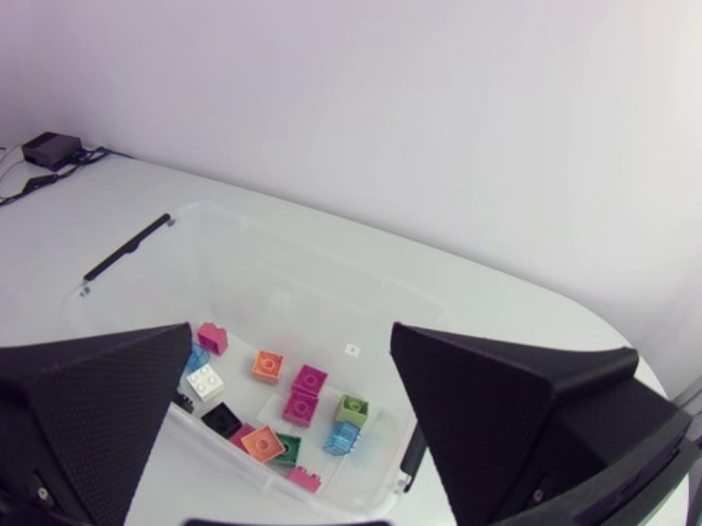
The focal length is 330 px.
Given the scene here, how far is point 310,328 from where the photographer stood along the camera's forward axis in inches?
13.25

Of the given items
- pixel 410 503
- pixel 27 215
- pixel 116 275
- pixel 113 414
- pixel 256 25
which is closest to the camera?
pixel 113 414

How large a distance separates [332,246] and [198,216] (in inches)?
11.28

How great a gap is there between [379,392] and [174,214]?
286mm

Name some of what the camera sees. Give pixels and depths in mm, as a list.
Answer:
- container (325,300): 309 mm

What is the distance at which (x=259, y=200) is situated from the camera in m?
0.630

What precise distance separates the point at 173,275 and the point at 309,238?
0.950ft

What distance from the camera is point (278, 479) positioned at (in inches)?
5.92

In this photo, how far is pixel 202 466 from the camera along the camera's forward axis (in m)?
0.278

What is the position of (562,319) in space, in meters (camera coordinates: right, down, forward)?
(0.403, 0.108, 0.531)

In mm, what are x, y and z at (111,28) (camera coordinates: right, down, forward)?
(-513, -534, 460)

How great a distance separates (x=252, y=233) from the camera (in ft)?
0.995

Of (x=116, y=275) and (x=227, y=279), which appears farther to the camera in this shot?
(x=227, y=279)

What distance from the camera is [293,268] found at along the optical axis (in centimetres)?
30.6

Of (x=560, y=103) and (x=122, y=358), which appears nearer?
(x=122, y=358)

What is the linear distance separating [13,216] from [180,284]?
606mm

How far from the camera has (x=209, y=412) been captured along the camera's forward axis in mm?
300

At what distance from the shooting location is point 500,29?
35.1 cm
